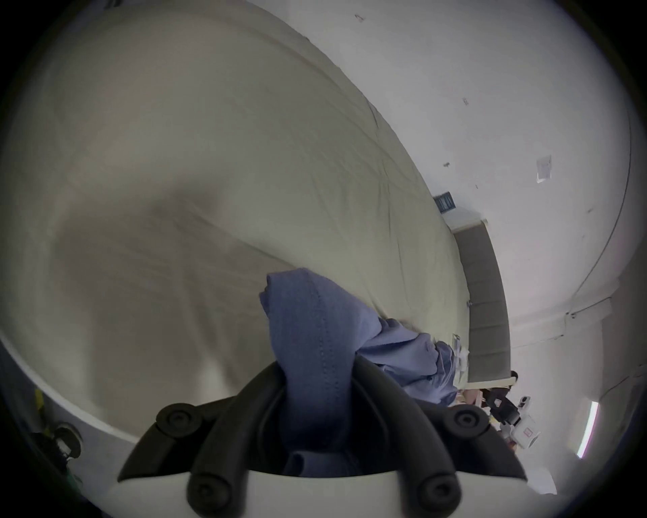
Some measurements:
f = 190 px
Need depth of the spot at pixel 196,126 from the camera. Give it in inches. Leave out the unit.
5.7
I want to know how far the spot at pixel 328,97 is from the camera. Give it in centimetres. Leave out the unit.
39.7
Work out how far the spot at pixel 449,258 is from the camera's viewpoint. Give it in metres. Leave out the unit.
0.833
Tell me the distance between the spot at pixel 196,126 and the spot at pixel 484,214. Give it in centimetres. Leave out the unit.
182.2
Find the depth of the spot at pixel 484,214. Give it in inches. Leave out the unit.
47.0
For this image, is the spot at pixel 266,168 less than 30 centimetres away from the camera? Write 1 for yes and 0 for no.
1
